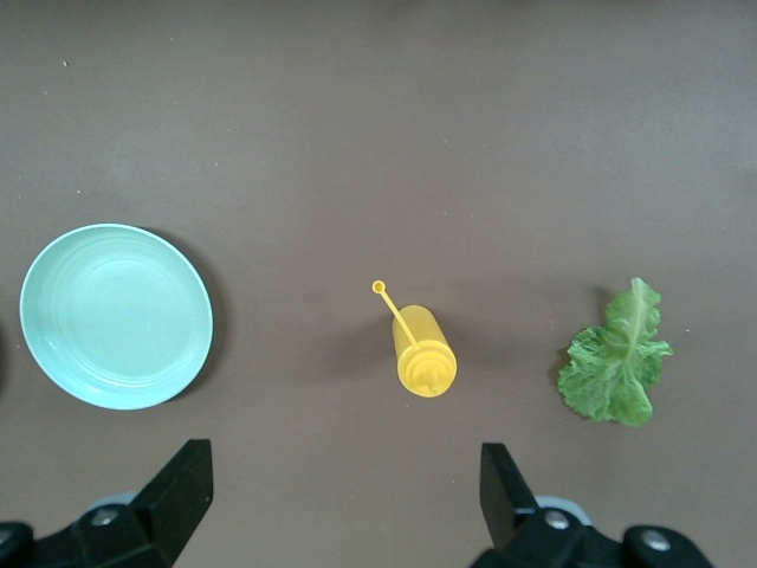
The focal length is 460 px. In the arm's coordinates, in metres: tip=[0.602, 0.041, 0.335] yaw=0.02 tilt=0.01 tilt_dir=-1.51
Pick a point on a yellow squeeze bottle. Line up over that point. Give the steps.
Yellow squeeze bottle: at (427, 363)
Where the gripper would land: (368, 300)
Offset right in the picture ~ 0.048 m
Offset up in the picture ~ -0.026 m
Picture right, in the arm's axes = (cos(yaw), sin(yaw)) = (cos(0.02), sin(0.02)) = (1.000, 0.020)
Picture up, in the arm's axes = (-sin(yaw), cos(yaw)) = (-0.020, 1.000)
Move = offset right * picture right + offset up * picture up = 0.048 * (1.000, 0.020) + (-0.026) * (-0.020, 1.000) = (0.049, -0.025) m
Target = tip + move = (0.602, 0.041) + (0.049, -0.025) = (0.651, 0.016) m
Distance to move = sqrt(0.049**2 + (-0.025)**2) = 0.055 m
Lined up before moving (within 0.02 m)? 0.055 >= 0.02, so no
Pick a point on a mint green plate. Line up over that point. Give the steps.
Mint green plate: at (116, 314)
Where the gripper would land: (368, 300)
Offset right in the picture ~ -0.273 m
Offset up in the picture ~ -0.011 m
Picture right, in the arm's axes = (cos(yaw), sin(yaw)) = (cos(0.02), sin(0.02)) = (1.000, 0.020)
Picture up, in the arm's axes = (-sin(yaw), cos(yaw)) = (-0.020, 1.000)
Move = offset right * picture right + offset up * picture up = -0.273 * (1.000, 0.020) + (-0.011) * (-0.020, 1.000) = (-0.273, -0.016) m
Target = tip + move = (0.602, 0.041) + (-0.273, -0.016) = (0.329, 0.025) m
Distance to move = sqrt((-0.273)**2 + (-0.016)**2) = 0.273 m
Lined up before moving (within 0.02 m)? 0.273 >= 0.02, so no
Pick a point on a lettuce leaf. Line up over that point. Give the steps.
Lettuce leaf: at (608, 375)
Where the gripper would land: (368, 300)
Offset right in the picture ~ 0.260 m
Offset up in the picture ~ -0.083 m
Picture right, in the arm's axes = (cos(yaw), sin(yaw)) = (cos(0.02), sin(0.02)) = (1.000, 0.020)
Picture up, in the arm's axes = (-sin(yaw), cos(yaw)) = (-0.020, 1.000)
Move = offset right * picture right + offset up * picture up = 0.260 * (1.000, 0.020) + (-0.083) * (-0.020, 1.000) = (0.262, -0.078) m
Target = tip + move = (0.602, 0.041) + (0.262, -0.078) = (0.864, -0.037) m
Distance to move = sqrt(0.262**2 + (-0.078)**2) = 0.273 m
Lined up before moving (within 0.02 m)? 0.273 >= 0.02, so no
